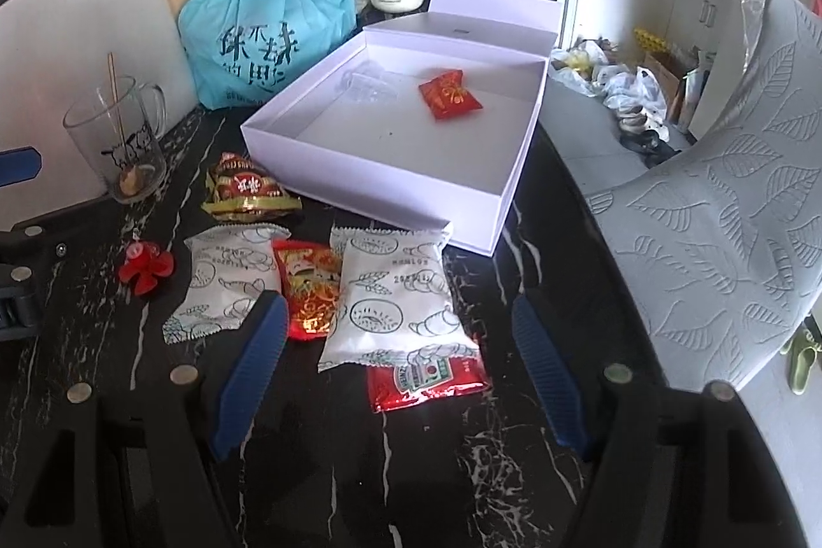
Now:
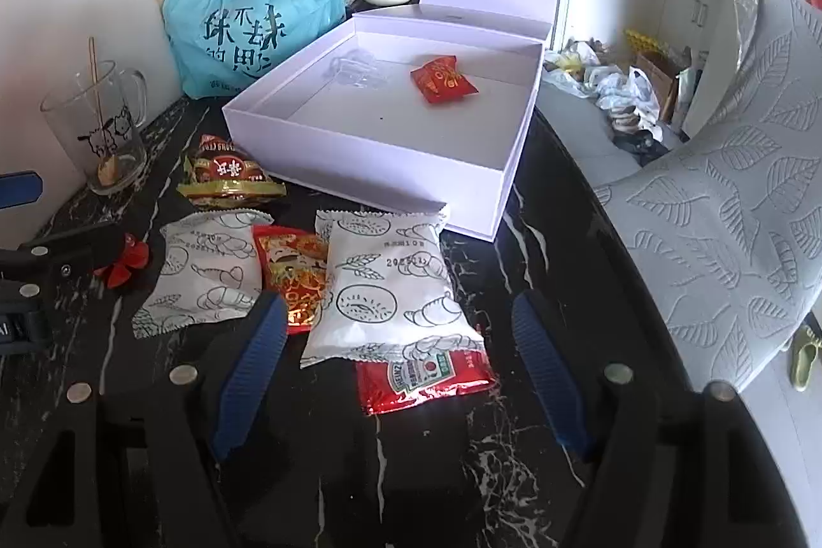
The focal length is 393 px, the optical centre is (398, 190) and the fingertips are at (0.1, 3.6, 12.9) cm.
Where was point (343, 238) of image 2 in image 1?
[355, 256]
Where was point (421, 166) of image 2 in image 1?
[426, 188]
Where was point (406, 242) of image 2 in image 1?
[412, 260]
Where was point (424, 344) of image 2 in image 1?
[426, 351]
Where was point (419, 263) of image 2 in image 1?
[423, 280]
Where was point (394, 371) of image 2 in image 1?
[399, 374]
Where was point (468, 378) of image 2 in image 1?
[465, 380]
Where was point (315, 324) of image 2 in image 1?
[331, 333]
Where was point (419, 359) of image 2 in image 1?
[421, 364]
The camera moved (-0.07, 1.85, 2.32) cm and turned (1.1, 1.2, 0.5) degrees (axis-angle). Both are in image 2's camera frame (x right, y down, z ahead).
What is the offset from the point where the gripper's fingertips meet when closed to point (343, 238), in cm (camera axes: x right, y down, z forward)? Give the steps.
In image 1: (355, 256)
Lens distortion: small
With the camera's turn undone = (355, 256) rotated by (-1.1, -1.2, -0.5) degrees = (347, 264)
Shift in y = 264 − 238 = 26 px
Pixels from centre = 264 − 190 = 74 px
Depth = (focal length × move down − pixels from centre × move ahead) / shift = (393 × 1.85 − 74 × 2.32) / 26 = (727.05 − 171.68) / 26 = 555.37 / 26 = 21.4 cm
Right of the camera = (x − centre x) × depth / focal length = (343 − 398) × 21.4 / 393 = -3.0 cm
Down from the camera = (y − centre y) × depth / focal length = (238 − 190) × 21.4 / 393 = 2.6 cm
Offset = (right, down, depth) − fingertips = (-3.0, 2.6, 21.4) − (0.1, 3.6, 12.9) = (-3.1, -1.0, 8.5) cm
Between the fingers? no
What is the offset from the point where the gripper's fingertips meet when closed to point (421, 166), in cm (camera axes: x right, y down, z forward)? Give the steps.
In image 1: (426, 188)
Lens distortion: small
With the camera's turn undone = (426, 188) rotated by (-1.1, -1.2, -0.5) degrees = (418, 195)
Shift in y = 195 − 166 = 29 px
Pixels from centre = 195 − 190 = 5 px
Depth = (focal length × move down − pixels from centre × move ahead) / shift = (393 × 1.85 − 5 × 2.32) / 29 = (727.05 − 11.6) / 29 = 715.45 / 29 = 24.7 cm
Right of the camera = (x − centre x) × depth / focal length = (421 − 398) × 24.7 / 393 = 1.4 cm
Down from the camera = (y − centre y) × depth / focal length = (166 − 190) × 24.7 / 393 = -1.5 cm
Offset = (right, down, depth) − fingertips = (1.4, -1.5, 24.7) − (0.1, 3.6, 12.9) = (1.3, -5.1, 11.8) cm
Between the fingers? no
